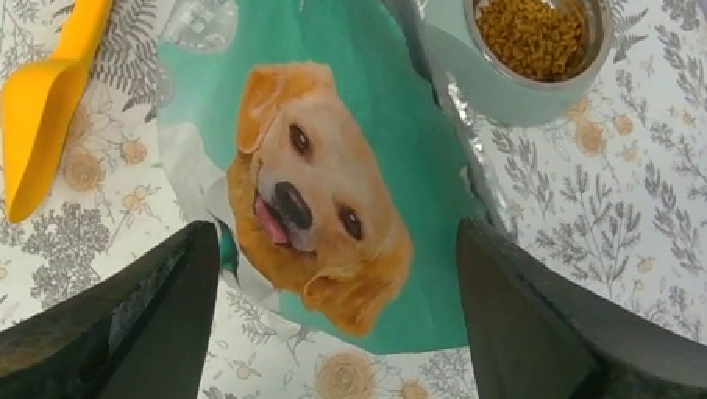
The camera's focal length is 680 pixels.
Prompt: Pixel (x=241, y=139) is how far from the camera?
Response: 0.298 m

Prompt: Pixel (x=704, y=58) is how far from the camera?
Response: 0.647 m

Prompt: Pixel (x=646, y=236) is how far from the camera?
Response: 0.605 m

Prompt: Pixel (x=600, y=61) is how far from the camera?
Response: 0.556 m

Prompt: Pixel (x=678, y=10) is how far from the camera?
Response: 0.647 m

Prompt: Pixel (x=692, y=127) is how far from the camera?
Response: 0.632 m

